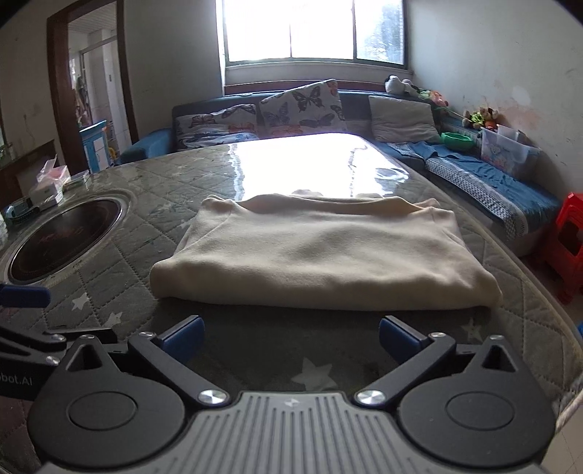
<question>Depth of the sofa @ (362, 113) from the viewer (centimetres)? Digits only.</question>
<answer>195.1</answer>
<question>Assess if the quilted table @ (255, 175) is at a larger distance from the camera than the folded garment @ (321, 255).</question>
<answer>Yes</answer>
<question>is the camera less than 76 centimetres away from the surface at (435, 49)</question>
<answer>No</answer>
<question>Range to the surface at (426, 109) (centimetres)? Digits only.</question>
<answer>189.0</answer>
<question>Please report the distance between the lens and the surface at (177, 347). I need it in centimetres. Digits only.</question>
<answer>9.8</answer>
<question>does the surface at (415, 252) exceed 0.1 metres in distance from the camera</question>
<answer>Yes</answer>
